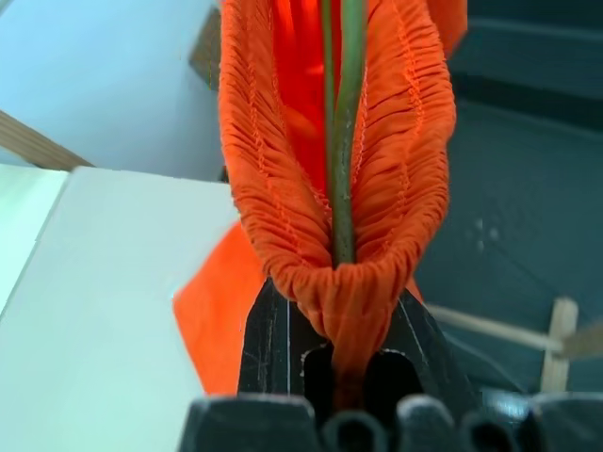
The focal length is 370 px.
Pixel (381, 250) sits 6.6 cm from the camera.
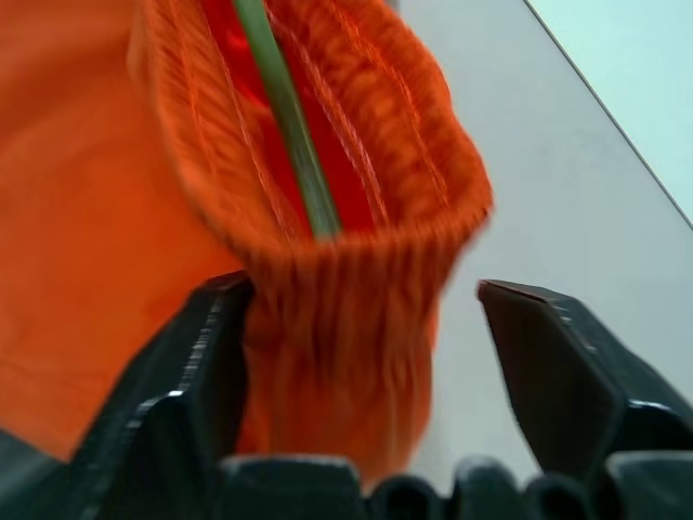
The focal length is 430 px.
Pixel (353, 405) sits 9.5 cm from the camera.
